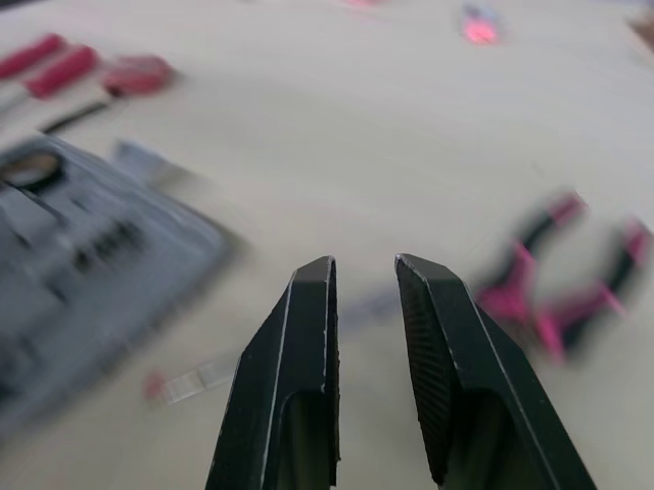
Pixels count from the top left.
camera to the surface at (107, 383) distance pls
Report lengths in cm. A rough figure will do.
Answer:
Its depth is about 17 cm.
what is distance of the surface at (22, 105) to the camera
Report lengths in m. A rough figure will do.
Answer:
It's roughly 0.35 m from the lens.
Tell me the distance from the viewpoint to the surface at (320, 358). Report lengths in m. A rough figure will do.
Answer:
Close to 0.06 m.
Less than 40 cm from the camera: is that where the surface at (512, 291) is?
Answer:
yes
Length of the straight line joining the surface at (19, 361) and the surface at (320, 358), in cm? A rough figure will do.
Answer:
18 cm
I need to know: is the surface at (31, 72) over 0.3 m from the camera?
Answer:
yes
